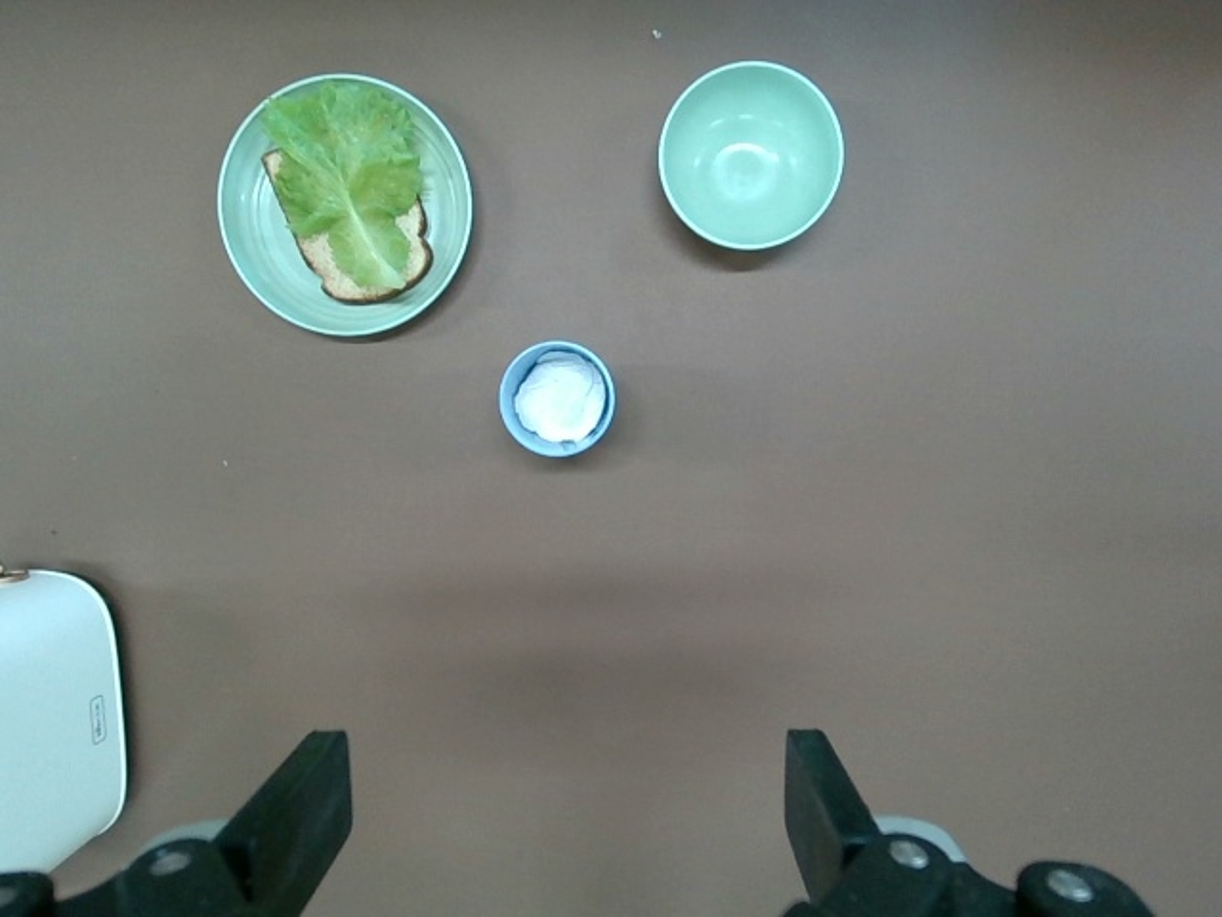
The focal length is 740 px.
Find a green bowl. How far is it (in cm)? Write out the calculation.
Location: (753, 142)
Edges: (751, 62), (751, 249)
Size in pixels = 249 − 62 = 187 px
Physical size ≈ 13.3 cm
Distance = focal length × physical size ÷ size in pixels = 740 × 13.3 ÷ 187 = 52.6 cm
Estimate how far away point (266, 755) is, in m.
0.639
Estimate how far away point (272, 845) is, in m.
0.117
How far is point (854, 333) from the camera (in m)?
0.602
